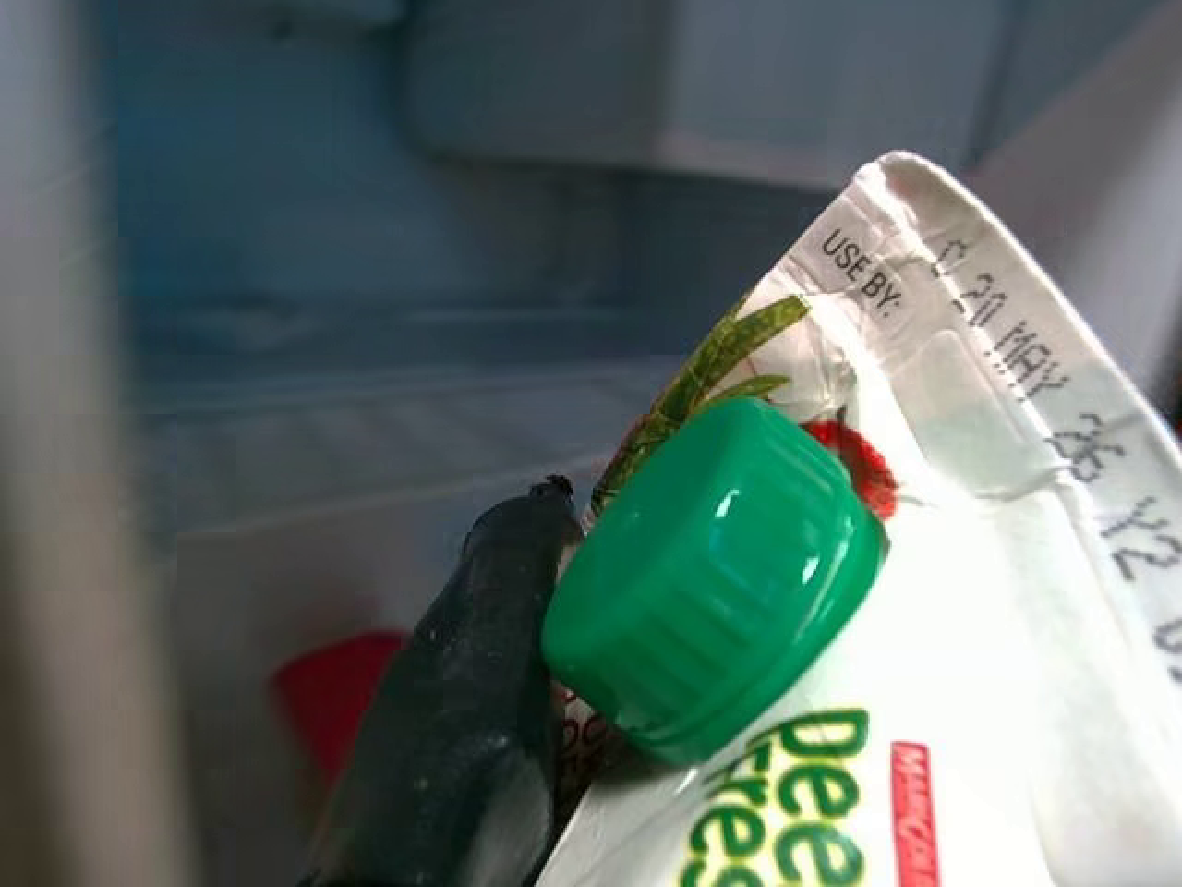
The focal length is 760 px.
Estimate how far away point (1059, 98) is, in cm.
30.0
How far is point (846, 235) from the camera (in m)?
0.07
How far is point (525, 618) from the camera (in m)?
0.07
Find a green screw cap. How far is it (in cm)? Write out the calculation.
Location: (735, 553)
Edges: (601, 712), (823, 449)
Span in pixels = sqrt((823 - 601)**2 + (712 - 449)**2) = 344 px
True span ~ 2.9 cm
Depth = focal length * true span / span in pixels = 760 * 2.9 / 344 = 6.4 cm
